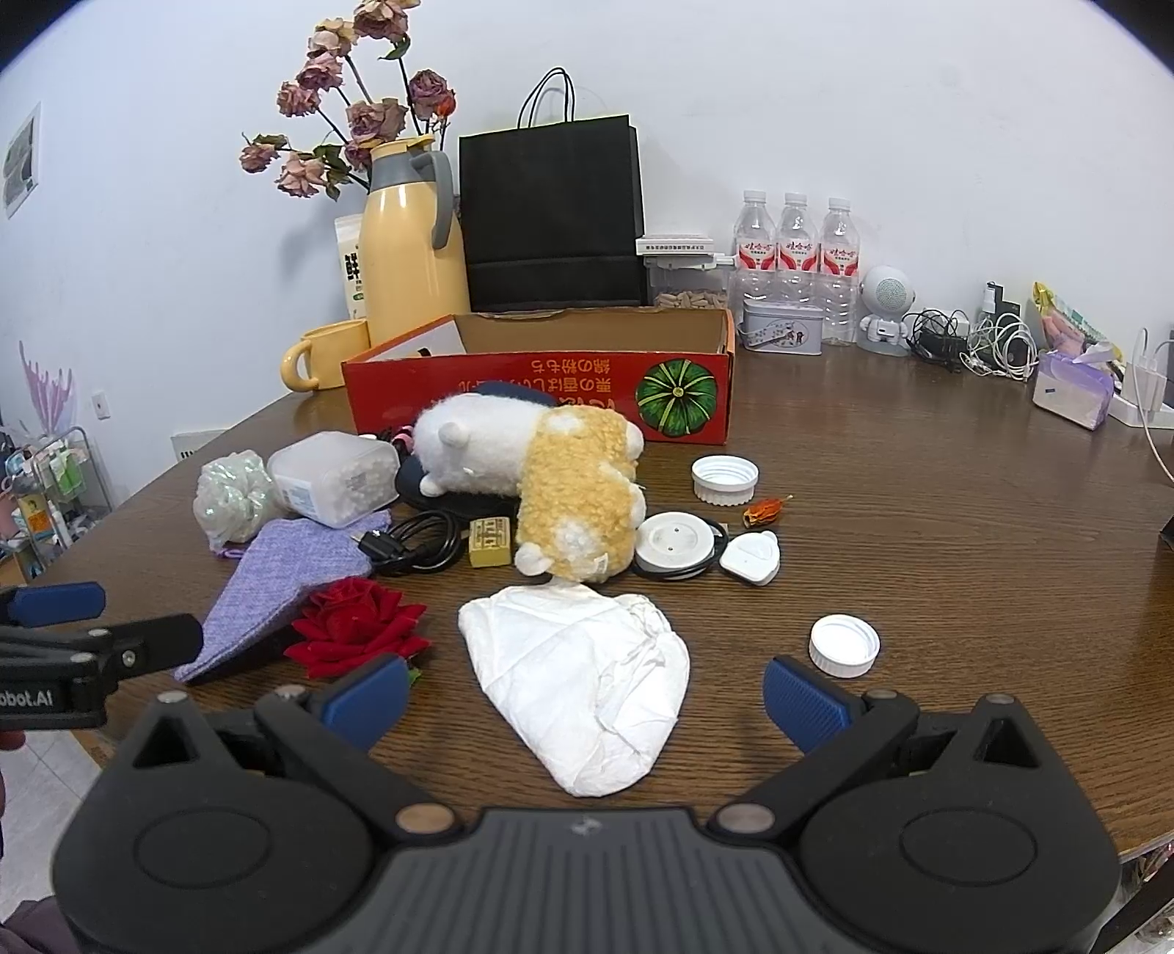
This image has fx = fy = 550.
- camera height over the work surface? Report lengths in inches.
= 6.3
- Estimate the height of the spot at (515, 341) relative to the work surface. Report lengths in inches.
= 1.3
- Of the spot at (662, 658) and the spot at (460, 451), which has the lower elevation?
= spot at (662, 658)
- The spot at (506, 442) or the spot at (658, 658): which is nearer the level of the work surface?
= spot at (658, 658)
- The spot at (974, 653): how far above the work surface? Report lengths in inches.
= 0.0
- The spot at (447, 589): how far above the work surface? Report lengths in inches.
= 0.0
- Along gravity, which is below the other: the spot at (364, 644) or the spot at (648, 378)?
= spot at (364, 644)
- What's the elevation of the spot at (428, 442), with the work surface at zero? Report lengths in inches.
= 2.4
